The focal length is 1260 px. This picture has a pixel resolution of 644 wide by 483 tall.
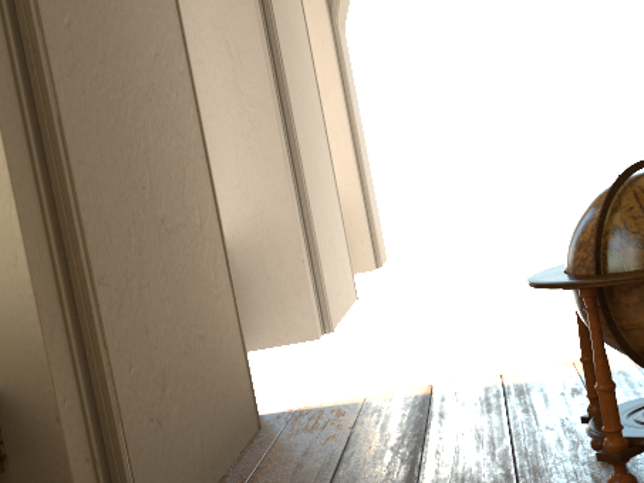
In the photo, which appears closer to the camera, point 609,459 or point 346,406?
point 609,459

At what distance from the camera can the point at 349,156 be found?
20.9 meters

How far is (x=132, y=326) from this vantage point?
6.27m

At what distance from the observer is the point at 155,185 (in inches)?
284

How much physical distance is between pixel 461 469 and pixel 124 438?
1819 millimetres

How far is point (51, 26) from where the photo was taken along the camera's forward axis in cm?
587

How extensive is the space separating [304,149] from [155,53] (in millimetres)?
6312

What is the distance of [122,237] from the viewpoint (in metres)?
6.38

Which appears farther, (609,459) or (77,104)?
(77,104)

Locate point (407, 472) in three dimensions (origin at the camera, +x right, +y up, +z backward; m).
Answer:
(0.46, -1.24, -6.71)

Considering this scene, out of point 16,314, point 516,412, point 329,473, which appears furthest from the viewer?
point 516,412

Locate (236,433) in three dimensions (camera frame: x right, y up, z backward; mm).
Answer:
(-544, -1235, -8099)

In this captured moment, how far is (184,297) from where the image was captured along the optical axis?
7395mm

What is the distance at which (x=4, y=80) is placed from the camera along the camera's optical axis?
5402mm

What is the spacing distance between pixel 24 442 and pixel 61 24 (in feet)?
6.52

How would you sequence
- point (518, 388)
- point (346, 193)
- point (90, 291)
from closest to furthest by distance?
point (90, 291)
point (518, 388)
point (346, 193)

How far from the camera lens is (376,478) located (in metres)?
6.72

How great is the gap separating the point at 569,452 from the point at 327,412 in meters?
2.73

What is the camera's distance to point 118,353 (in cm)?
596

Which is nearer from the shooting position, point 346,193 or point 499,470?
point 499,470

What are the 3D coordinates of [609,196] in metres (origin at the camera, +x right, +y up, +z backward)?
(1.29, 0.20, -5.60)

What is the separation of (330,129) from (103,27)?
14213 millimetres

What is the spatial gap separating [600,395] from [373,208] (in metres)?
16.3
